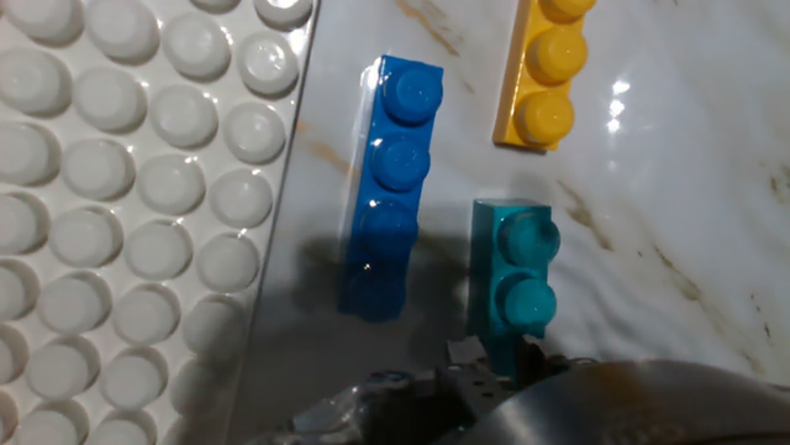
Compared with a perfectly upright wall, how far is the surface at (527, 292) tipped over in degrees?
Roughly 74 deg.
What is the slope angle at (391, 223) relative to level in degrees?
Roughly 6 deg.
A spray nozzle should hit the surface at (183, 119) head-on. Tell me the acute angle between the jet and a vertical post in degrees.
Roughly 5 deg.
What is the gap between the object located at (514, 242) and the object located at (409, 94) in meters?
Roughly 0.040 m.
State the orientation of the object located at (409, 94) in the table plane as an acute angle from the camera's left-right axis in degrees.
Roughly 79 deg.
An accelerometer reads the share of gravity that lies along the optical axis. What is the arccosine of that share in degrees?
Roughly 13 deg.
